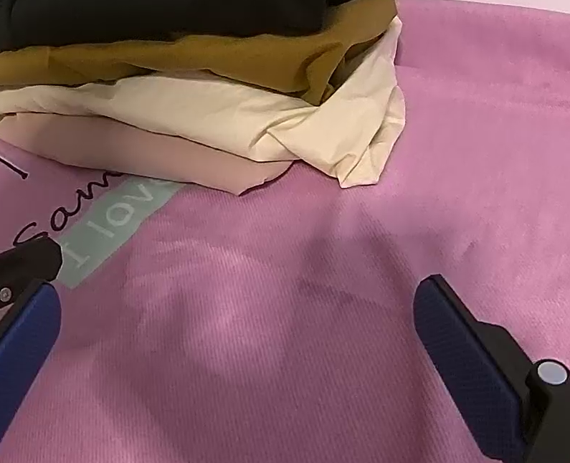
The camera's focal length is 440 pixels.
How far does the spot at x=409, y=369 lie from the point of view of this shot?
The camera is 16.3 cm from the spot at x=409, y=369.
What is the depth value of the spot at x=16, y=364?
7.9 cm or so.
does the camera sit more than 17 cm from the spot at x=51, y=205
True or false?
true
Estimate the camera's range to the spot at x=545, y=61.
About 31.9 cm.
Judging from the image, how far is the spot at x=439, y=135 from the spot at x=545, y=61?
I'd say 16.0 cm.
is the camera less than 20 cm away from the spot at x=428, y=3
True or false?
false
